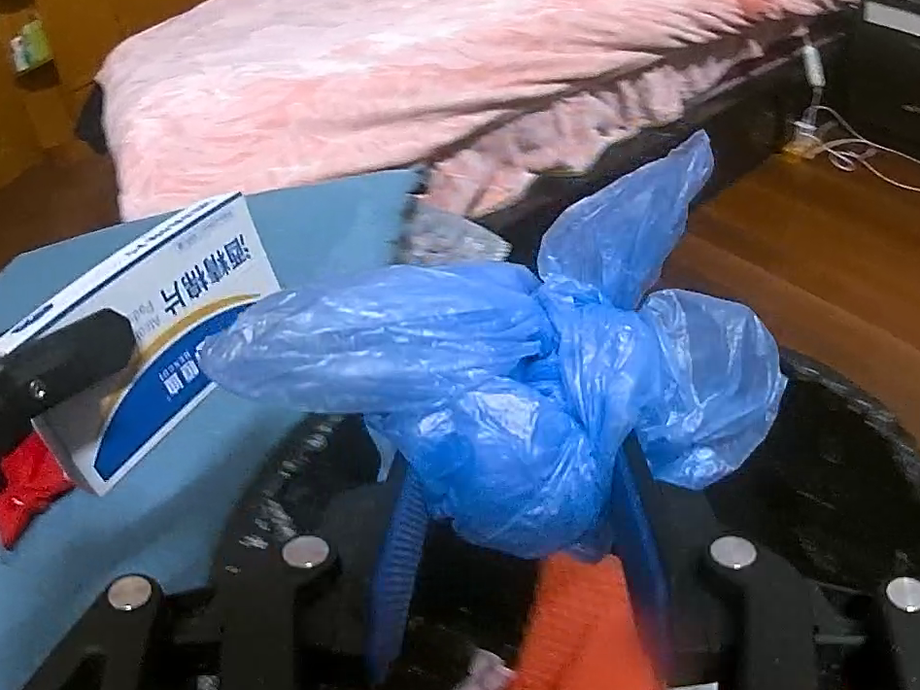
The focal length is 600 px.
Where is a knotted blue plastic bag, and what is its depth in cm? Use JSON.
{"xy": [508, 385], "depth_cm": 10.8}
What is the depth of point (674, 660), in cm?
6.2
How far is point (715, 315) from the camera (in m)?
0.125
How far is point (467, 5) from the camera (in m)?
1.064
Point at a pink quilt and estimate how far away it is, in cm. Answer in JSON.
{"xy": [487, 55], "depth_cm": 87.4}
